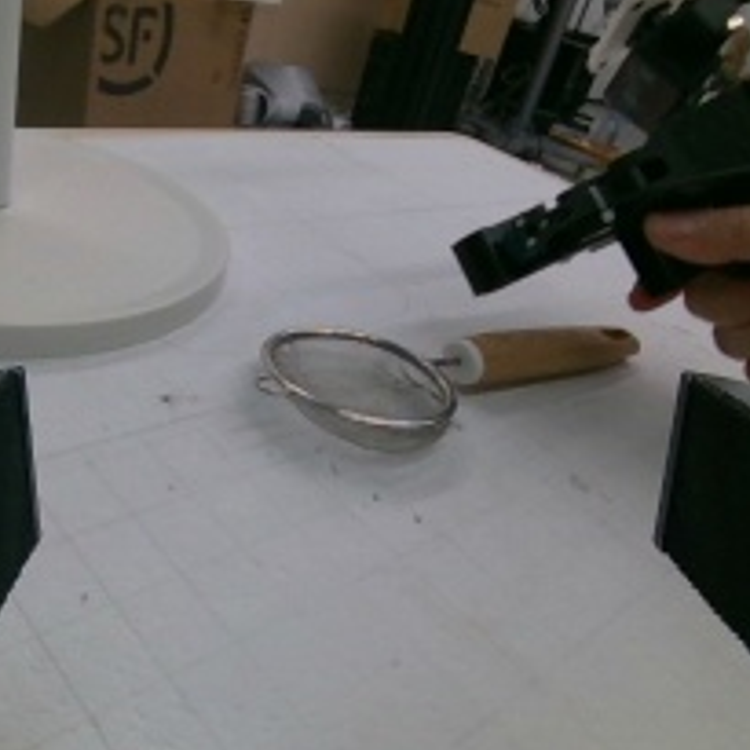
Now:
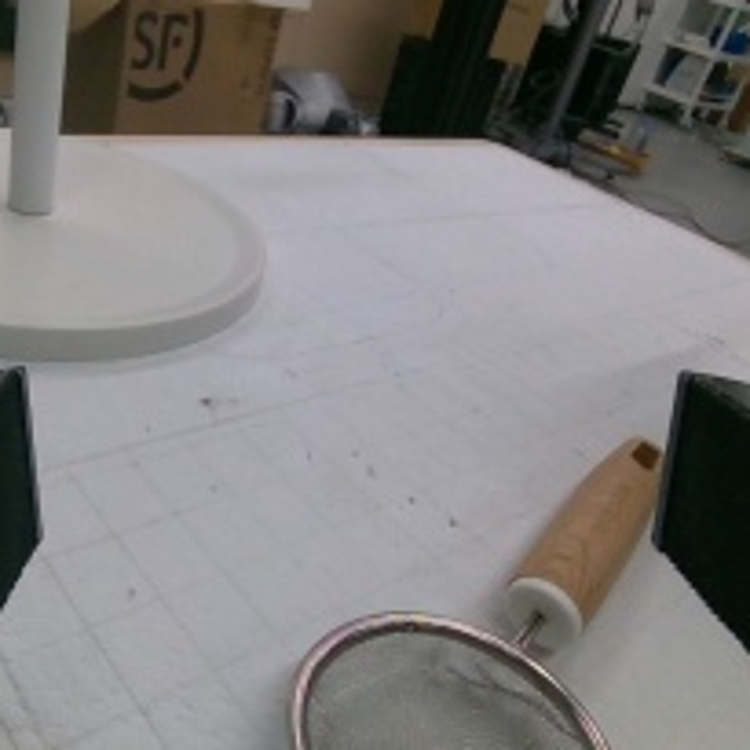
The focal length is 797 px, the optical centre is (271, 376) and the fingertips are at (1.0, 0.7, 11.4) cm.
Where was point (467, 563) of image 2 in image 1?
[431, 561]
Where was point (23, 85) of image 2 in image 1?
out of view
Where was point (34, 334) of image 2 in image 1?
out of view
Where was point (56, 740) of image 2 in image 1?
out of view
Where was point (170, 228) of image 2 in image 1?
[130, 222]
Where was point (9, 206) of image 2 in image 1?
out of view
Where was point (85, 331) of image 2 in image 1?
[42, 327]
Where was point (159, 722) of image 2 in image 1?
[110, 732]
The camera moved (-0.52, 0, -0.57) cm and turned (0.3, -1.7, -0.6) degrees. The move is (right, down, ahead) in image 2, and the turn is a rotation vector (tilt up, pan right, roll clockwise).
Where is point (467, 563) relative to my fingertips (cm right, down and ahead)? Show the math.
Match in image 1: (431, 561)
Lens distortion: small
Corrected for the turn = (431, 561) rotated by (-0.3, 1.7, 0.6) degrees = (454, 568)
Shift in x = 454 - 467 = -13 px
Pixels from centre = 454 - 271 = 183 px
Depth = (focal length × move right - pixels from centre × move ahead) / shift = (797 × (-0.52) - 183 × (-0.57)) / (-13) = (-414.44 - (-104.31)) / (-13) = -310.13 / (-13) = 23.9 cm
Right of the camera = (x - centre x) × depth / focal length = (467 - 271) × 23.9 / 797 = 5.9 cm
Down from the camera = (y - centre y) × depth / focal length = (563 - 376) × 23.9 / 797 = 5.6 cm
From the fingertips = (right, down, depth) - fingertips = (5.9, 5.6, 23.9) - (1.0, 0.7, 11.4) = (4.9, 4.9, 12.5) cm
Would the fingertips close on that exact spot? no
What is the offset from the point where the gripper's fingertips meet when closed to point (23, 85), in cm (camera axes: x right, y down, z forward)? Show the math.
Match in image 1: out of view, so can't triangulate
Depth ≈ 31.4 cm
Right of the camera = (x - centre x) × depth / focal length = (23 - 271) × 31.4 / 797 = -9.8 cm
Down from the camera = (y - centre y) × depth / focal length = (85 - 376) × 31.4 / 797 = -11.5 cm
From the fingertips = (right, down, depth) - fingertips = (-9.8, -11.5, 31.4) - (1.0, 0.7, 11.4) = (-10.8, -12.2, 20.0) cm
Would the fingertips close on that exact spot? no
